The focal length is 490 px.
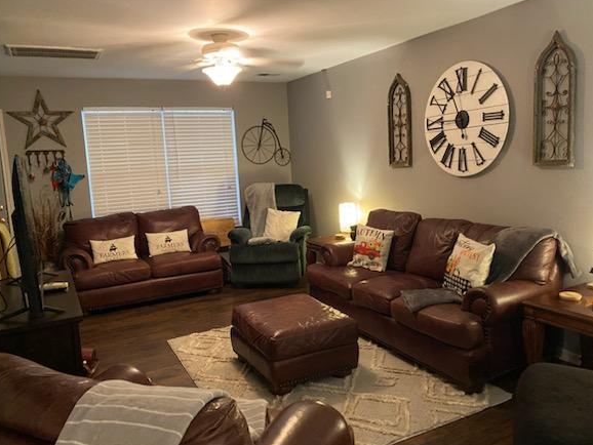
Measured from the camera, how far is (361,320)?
3763mm

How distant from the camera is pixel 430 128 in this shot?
419 centimetres

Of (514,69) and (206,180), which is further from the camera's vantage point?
(206,180)

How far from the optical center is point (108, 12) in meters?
3.13

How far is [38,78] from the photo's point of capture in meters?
5.34

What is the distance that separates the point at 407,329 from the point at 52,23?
3169 millimetres

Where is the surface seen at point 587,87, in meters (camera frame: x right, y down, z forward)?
(1.80, -0.84, 2.98)

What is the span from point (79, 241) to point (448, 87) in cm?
400

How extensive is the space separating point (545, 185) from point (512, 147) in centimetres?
38

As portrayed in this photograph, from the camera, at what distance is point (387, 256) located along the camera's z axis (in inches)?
163

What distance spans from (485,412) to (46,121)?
5174 millimetres

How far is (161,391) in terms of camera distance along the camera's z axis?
1.14m

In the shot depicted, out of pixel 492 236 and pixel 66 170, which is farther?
pixel 66 170

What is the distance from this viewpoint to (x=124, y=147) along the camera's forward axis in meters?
5.86

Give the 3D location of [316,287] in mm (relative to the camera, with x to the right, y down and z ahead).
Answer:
(182, 590, 4396)

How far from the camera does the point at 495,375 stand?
294 centimetres

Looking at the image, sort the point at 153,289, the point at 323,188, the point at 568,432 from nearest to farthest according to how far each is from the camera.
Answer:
the point at 568,432, the point at 153,289, the point at 323,188

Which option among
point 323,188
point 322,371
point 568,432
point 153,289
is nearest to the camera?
point 568,432

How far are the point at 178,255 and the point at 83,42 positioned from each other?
2323 mm

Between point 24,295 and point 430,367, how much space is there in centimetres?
241

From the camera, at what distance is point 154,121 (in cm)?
599

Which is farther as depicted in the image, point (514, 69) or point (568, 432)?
point (514, 69)

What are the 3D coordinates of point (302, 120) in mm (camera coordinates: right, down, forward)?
(74, -1323, 6293)
